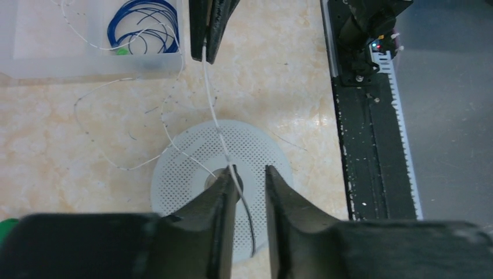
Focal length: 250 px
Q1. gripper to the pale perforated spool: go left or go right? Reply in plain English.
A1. Left!

